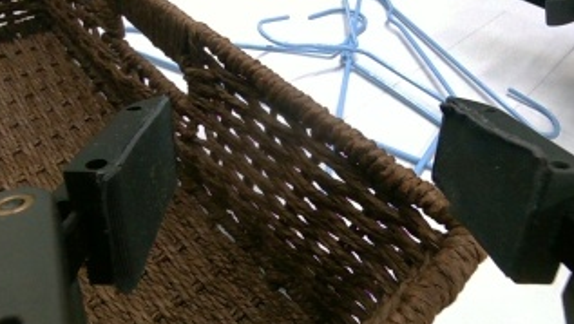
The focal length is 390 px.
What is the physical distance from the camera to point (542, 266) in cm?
8.0

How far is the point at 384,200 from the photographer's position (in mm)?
136

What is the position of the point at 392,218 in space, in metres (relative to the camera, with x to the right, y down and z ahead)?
(0.036, 0.019, 0.136)

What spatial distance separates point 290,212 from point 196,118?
0.244 feet

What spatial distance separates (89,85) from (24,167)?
0.086 metres

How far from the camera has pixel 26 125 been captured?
0.872ft

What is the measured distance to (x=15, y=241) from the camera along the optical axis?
62mm

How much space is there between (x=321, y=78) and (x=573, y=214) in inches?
11.67

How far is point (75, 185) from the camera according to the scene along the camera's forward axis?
0.241 ft

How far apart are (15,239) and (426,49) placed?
0.427m

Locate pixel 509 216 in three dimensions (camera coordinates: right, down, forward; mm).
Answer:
(46, 11, 81)

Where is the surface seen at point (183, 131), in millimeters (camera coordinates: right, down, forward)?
(-58, -17, 220)

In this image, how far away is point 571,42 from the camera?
0.476m

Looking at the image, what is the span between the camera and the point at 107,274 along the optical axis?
7.9cm

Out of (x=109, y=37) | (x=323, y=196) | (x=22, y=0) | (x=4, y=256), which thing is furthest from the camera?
(x=22, y=0)

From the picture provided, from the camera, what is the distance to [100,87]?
300 millimetres

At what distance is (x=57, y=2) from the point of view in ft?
0.988

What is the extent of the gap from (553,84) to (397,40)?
16.5cm

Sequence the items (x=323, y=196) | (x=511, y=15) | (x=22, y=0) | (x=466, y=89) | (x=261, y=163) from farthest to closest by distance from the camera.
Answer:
(x=511, y=15) → (x=466, y=89) → (x=22, y=0) → (x=261, y=163) → (x=323, y=196)

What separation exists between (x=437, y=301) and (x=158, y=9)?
0.179m

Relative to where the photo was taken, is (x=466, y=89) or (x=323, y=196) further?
(x=466, y=89)

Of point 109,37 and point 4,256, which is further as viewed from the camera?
point 109,37

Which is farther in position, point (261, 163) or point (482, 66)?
point (482, 66)
